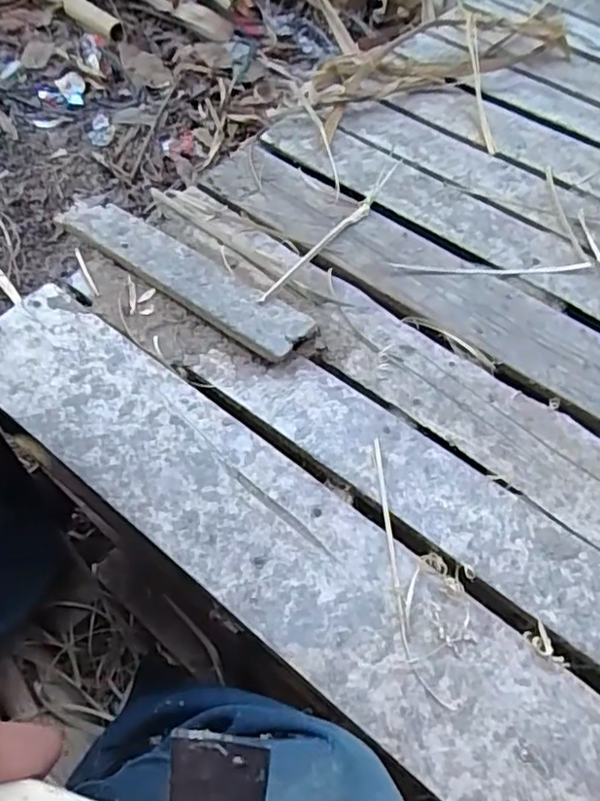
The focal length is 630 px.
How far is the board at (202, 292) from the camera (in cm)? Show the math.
Opposite edges: (65, 212), (297, 344)
Real span ≈ 25.8 cm
Apparent span = √((297 − 65)² + (344 − 212)²) = 267 px
Depth = focal length × real span ÷ apparent span = 630 × 25.8 ÷ 267 = 60.9 cm
